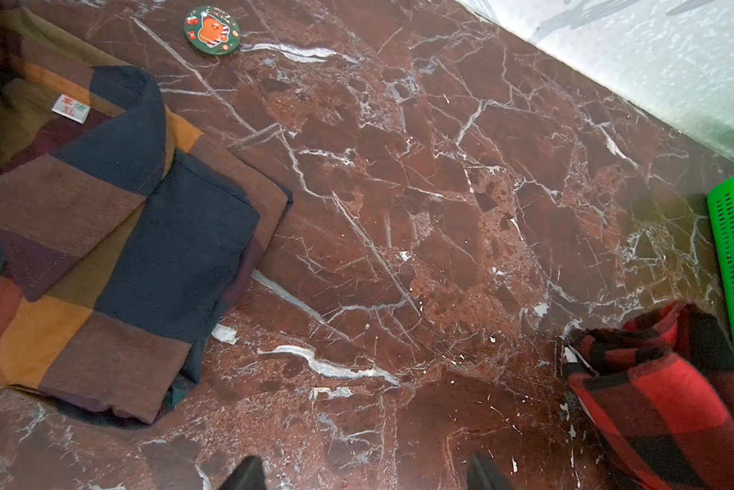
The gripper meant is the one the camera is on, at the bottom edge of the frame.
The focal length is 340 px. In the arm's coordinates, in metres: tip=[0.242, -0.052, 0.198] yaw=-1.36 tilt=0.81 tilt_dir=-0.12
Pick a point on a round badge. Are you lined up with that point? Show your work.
Round badge: at (210, 28)
Going straight down, the gripper lands at: (285, 421)
Error right in the image: about -0.090 m
Error up in the image: about 0.328 m
Image right, in the arm's axes = (cos(yaw), sin(yaw)) = (cos(-1.36), sin(-1.36)) = (0.209, -0.978)
Image up, in the arm's axes = (-sin(yaw), cos(yaw)) = (0.978, 0.209)
Move = error right * image right + error up * image up = -0.090 * (0.209, -0.978) + 0.328 * (0.978, 0.209) = (0.302, 0.157) m
Goal = tip + move = (0.242, -0.052) + (0.302, 0.157) = (0.544, 0.105) m
Distance to move = sqrt(0.302^2 + 0.157^2) = 0.340 m
Lined up (within 0.02 m)? 0.340 >= 0.02, so no
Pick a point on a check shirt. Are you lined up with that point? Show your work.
Check shirt: at (81, 240)
Going straight down, the gripper lands at: (285, 421)
Error right in the image: about -0.138 m
Error up in the image: about 0.107 m
Image right, in the arm's axes = (cos(yaw), sin(yaw)) = (cos(-1.36), sin(-1.36)) = (0.209, -0.978)
Image up, in the arm's axes = (-sin(yaw), cos(yaw)) = (0.978, 0.209)
Move = error right * image right + error up * image up = -0.138 * (0.209, -0.978) + 0.107 * (0.978, 0.209) = (0.076, 0.157) m
Goal = tip + move = (0.242, -0.052) + (0.076, 0.157) = (0.318, 0.105) m
Distance to move = sqrt(0.076^2 + 0.157^2) = 0.174 m
Lined up (within 0.02 m)? 0.174 >= 0.02, so no
